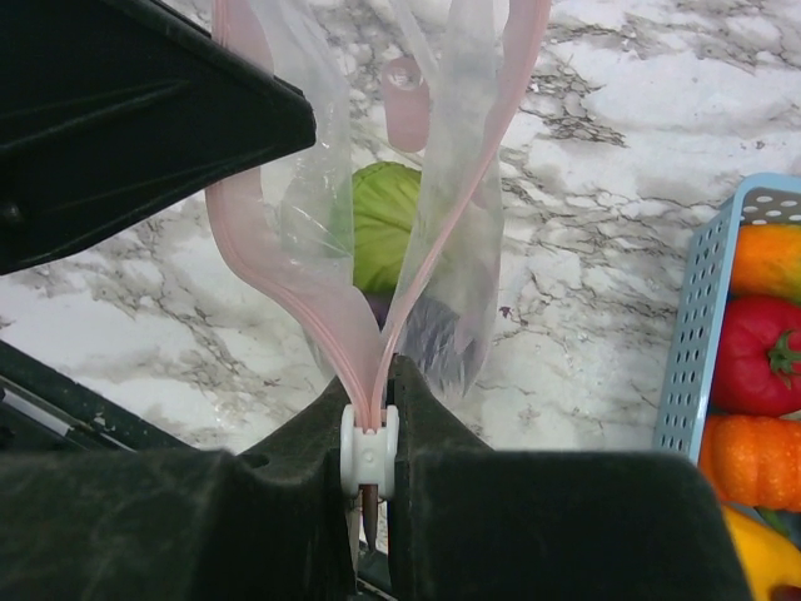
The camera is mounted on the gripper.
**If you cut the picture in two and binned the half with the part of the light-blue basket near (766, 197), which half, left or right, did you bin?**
right

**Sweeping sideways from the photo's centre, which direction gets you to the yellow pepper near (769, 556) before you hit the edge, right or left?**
right

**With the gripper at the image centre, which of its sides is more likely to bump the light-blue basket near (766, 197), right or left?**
right

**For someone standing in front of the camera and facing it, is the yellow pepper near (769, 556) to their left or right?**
left

